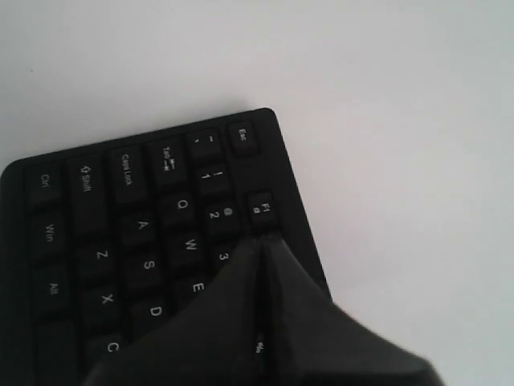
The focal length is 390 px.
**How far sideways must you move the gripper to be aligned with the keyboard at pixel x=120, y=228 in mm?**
Left 61 millimetres

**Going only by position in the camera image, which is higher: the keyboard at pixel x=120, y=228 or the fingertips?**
The keyboard at pixel x=120, y=228

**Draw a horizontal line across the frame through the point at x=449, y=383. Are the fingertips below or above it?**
Above

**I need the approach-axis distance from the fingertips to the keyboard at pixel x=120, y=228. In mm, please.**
57 millimetres

